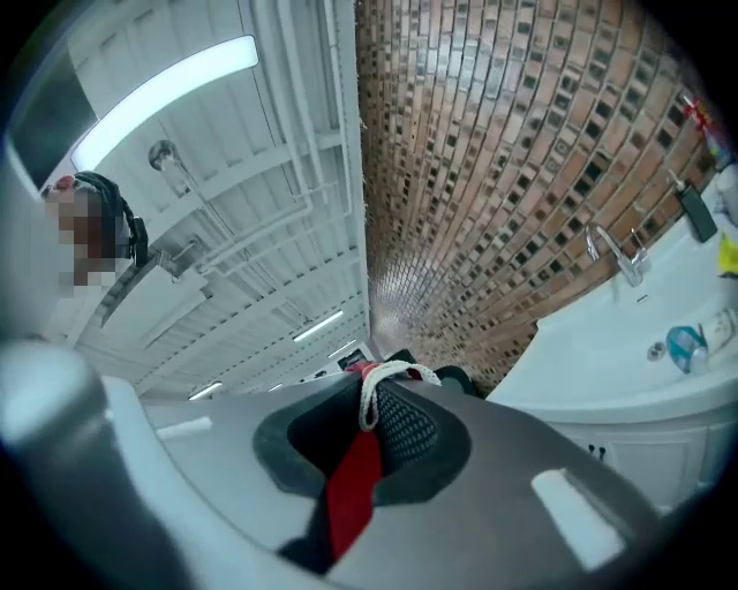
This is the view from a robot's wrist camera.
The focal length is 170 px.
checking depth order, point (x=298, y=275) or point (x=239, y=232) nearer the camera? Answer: point (x=239, y=232)
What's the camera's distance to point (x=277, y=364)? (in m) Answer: 4.58
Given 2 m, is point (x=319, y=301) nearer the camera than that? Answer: No.
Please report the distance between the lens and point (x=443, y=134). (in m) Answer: 0.60
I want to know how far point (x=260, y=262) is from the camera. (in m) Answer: 1.96
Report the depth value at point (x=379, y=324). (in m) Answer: 4.10
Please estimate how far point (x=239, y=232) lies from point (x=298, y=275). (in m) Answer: 1.19
